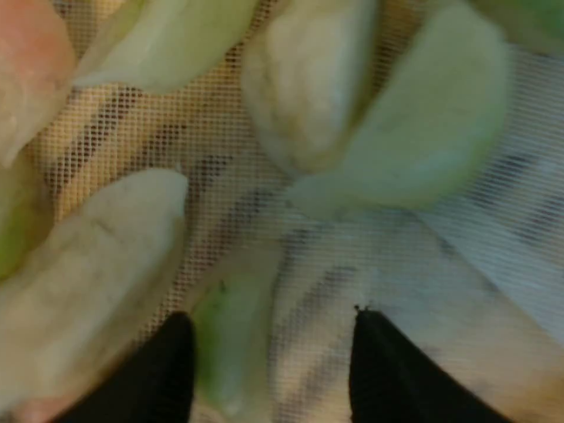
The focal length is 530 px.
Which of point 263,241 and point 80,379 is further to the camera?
point 263,241

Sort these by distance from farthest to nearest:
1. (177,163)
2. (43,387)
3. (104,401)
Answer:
(177,163) → (43,387) → (104,401)

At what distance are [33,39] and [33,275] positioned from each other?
5.4cm

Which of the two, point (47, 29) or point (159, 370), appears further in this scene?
point (47, 29)

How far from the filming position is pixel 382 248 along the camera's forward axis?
0.437 feet

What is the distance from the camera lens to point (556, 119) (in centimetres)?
13.3

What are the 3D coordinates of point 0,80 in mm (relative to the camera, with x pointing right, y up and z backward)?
(-65, 30, -121)

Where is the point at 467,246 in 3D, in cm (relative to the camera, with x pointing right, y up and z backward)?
(4.6, -0.9, -13.3)

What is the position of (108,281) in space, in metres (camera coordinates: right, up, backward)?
(-0.037, -0.015, -0.113)

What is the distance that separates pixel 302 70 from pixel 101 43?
0.047 meters

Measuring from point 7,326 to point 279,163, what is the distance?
0.226ft

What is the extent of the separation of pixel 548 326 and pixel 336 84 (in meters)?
0.079

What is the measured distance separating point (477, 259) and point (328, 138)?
0.164 feet

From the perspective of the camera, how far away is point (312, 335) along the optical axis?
13.3 cm

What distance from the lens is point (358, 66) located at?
0.364 feet

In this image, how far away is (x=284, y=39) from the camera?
11.7cm

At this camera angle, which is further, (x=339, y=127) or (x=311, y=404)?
(x=311, y=404)

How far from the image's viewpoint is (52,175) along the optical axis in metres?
0.127

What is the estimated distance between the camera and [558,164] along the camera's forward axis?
0.132 metres

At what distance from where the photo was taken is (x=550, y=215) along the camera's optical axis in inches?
5.20

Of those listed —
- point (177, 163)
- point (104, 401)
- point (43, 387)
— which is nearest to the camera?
point (104, 401)

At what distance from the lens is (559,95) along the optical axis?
0.132m

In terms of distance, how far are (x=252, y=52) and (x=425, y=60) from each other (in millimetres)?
39
